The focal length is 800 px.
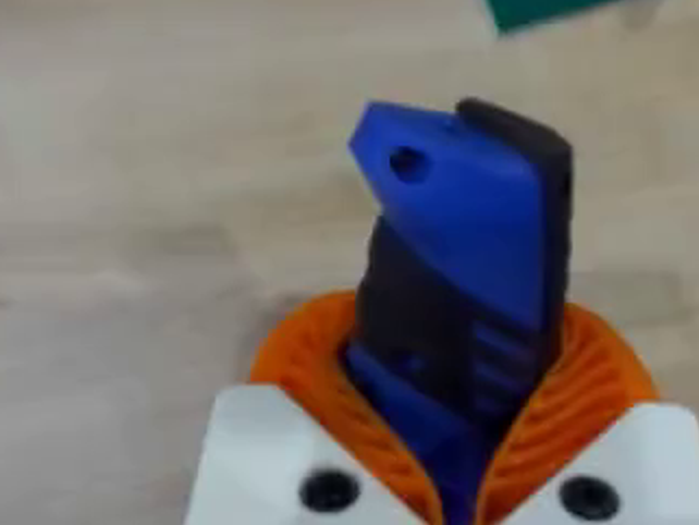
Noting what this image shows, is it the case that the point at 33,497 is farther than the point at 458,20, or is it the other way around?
the point at 458,20

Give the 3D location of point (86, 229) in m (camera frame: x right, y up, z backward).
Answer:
(-0.124, 0.015, -0.395)

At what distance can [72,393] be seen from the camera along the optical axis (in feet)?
1.250

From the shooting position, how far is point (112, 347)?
0.386 m

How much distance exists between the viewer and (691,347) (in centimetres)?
40.3

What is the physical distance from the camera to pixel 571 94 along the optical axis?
0.424 metres

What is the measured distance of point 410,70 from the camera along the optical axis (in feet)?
1.377

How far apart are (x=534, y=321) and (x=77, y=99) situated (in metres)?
0.317

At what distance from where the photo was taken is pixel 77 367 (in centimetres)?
38.3

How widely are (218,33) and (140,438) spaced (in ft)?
0.668

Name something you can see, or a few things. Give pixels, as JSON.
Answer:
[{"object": "blue screwdriver", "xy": [458, 229]}]

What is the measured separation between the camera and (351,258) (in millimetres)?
400

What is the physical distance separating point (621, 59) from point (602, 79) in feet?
0.056

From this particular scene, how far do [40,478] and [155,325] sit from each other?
8.4 centimetres

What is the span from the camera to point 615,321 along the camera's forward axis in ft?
1.320

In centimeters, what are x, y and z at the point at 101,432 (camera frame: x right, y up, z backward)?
(-11.3, -7.8, -37.8)
